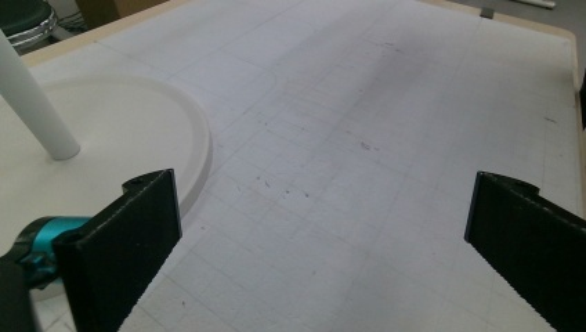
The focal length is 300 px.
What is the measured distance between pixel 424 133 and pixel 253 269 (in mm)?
194

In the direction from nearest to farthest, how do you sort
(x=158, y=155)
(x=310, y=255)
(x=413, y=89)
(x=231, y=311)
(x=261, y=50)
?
(x=231, y=311), (x=310, y=255), (x=158, y=155), (x=413, y=89), (x=261, y=50)

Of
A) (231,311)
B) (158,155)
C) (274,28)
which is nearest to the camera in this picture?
(231,311)

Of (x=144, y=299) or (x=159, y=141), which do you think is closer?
(x=144, y=299)

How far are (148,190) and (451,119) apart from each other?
0.944 ft

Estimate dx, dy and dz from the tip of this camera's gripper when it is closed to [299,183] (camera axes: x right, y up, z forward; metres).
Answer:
(-0.005, -0.005, 0.113)

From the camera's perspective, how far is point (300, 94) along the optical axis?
0.302 meters

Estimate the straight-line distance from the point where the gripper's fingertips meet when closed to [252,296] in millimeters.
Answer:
93

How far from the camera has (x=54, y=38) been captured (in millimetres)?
1010

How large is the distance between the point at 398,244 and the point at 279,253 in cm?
7.8

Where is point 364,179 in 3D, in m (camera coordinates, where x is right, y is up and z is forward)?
(0.055, -0.010, 0.232)

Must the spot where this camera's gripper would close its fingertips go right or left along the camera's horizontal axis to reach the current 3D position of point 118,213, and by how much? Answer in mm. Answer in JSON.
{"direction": "left", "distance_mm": 49}

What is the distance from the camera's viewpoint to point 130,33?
371 mm

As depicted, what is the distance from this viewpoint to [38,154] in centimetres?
21.9

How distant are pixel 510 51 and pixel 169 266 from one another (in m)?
0.470

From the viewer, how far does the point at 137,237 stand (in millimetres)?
74

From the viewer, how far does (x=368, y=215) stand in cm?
21.1

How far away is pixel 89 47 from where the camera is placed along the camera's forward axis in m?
0.345

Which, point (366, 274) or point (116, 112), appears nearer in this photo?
point (366, 274)

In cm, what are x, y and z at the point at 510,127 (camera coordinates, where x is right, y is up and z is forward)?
(20.9, 3.7, 28.5)

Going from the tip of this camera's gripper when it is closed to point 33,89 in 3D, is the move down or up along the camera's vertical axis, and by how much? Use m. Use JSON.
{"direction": "up", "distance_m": 0.054}

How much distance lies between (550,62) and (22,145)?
56.4 centimetres

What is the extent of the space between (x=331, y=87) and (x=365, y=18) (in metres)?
0.194

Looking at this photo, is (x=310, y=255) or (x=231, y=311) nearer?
(x=231, y=311)

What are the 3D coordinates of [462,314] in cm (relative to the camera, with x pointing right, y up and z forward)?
(9.6, -8.4, 16.9)

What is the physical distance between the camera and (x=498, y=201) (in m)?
0.071

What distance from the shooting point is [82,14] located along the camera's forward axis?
4.892 ft
